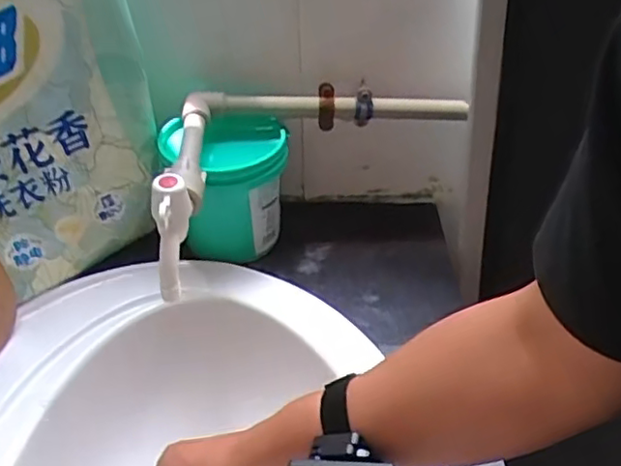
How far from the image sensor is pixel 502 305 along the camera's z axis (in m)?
0.39

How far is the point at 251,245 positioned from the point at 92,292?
17.0 cm

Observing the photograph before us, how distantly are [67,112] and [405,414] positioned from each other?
41.8 centimetres

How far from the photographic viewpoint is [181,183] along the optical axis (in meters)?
0.50

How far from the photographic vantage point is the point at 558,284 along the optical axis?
316 mm

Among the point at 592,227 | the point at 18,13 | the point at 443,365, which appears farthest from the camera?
the point at 18,13

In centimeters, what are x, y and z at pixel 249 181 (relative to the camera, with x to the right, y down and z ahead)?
(-5.9, -5.0, 62.3)

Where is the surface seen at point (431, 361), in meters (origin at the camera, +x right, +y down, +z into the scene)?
(0.075, 0.080, 0.400)

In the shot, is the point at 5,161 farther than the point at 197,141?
No

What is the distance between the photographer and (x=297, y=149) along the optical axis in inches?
28.07

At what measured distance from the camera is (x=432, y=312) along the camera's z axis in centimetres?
65.2

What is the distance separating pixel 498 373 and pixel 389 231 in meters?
0.38

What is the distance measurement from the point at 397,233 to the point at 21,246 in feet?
1.30

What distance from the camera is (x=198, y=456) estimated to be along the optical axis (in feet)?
1.58

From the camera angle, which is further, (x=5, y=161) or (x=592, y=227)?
(x=5, y=161)

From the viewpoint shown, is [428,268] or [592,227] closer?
[592,227]

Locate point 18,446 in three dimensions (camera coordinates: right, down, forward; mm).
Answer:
(-240, 176, 531)

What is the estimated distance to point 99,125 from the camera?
2.027 ft

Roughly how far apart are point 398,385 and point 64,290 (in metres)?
0.37

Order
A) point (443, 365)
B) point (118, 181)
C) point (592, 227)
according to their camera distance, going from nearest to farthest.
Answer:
1. point (592, 227)
2. point (443, 365)
3. point (118, 181)

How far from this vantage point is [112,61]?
0.63m

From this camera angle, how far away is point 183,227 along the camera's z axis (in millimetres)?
519

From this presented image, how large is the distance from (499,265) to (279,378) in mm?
270
